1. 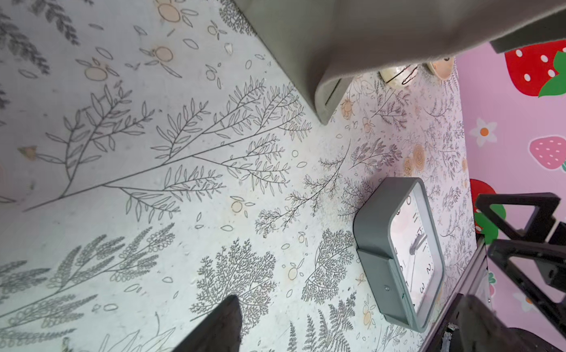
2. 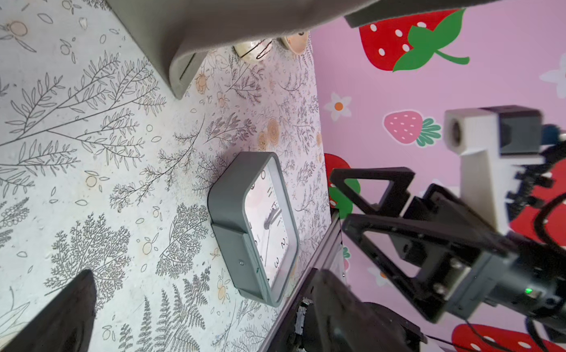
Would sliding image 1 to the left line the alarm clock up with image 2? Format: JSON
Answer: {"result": "yes"}
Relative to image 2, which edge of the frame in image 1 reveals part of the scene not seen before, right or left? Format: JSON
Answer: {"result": "left"}
